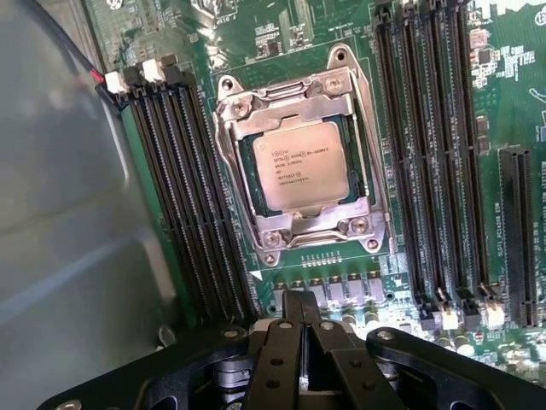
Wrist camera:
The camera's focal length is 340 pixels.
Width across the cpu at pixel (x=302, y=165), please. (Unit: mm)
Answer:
It's about 44 mm across.
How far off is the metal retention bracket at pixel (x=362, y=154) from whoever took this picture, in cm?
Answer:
Depth: 16 cm.
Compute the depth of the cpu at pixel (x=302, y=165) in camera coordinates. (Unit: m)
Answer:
I'd say 0.17 m.
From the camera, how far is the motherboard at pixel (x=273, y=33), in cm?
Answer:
That's 16 cm.
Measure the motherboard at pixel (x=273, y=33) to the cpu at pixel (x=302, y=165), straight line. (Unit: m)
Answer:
It comes to 0.06 m.
